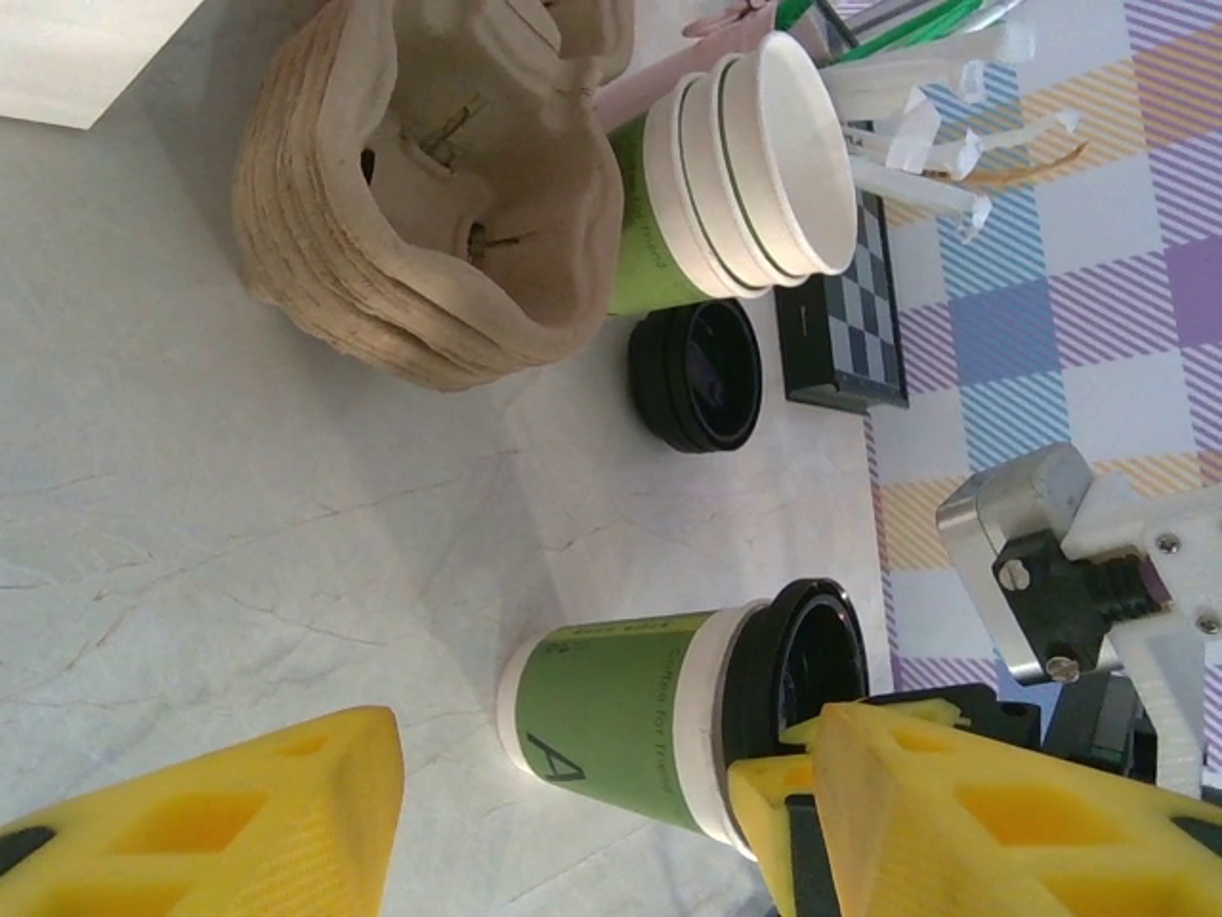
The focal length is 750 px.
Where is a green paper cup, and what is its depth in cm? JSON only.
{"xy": [634, 715], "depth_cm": 25.7}
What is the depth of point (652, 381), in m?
0.392
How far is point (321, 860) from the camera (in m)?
0.069
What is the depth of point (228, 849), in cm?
6.0
